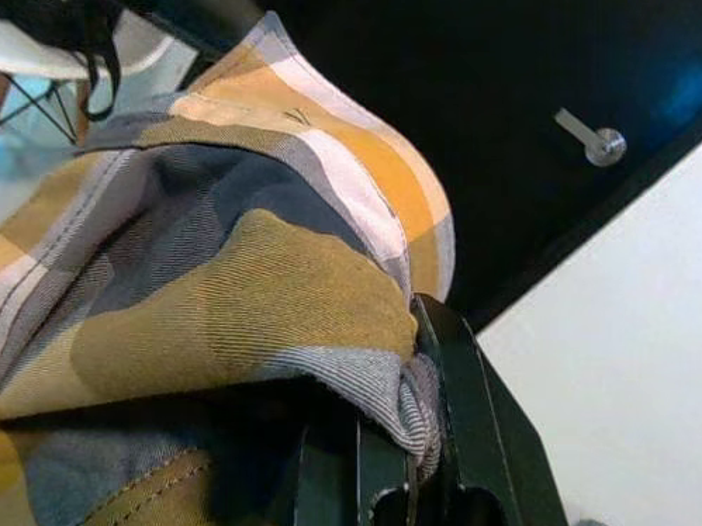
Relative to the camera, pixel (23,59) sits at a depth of 32.3 in.
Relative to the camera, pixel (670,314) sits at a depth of 34.0 in.
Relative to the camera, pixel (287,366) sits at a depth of 2.8 in.
